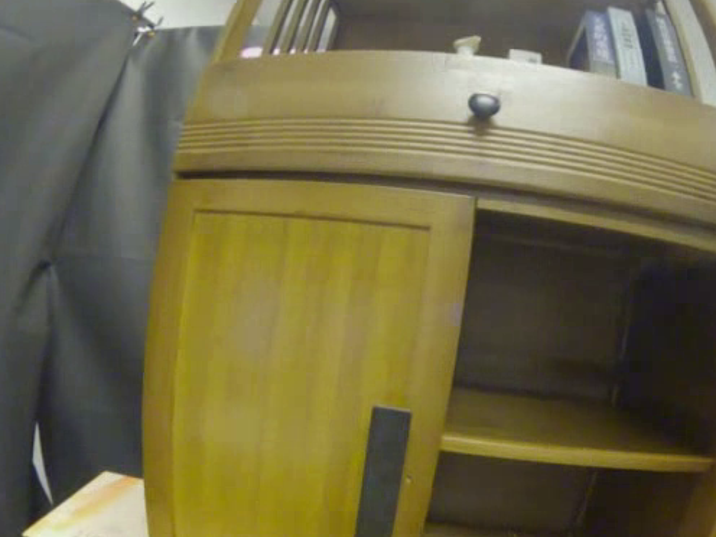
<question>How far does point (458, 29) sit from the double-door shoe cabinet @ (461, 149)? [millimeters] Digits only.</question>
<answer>607</answer>
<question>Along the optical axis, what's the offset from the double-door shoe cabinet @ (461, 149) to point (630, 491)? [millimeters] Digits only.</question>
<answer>99</answer>
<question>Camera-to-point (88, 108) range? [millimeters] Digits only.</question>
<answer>989</answer>
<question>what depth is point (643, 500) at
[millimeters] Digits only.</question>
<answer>430</answer>
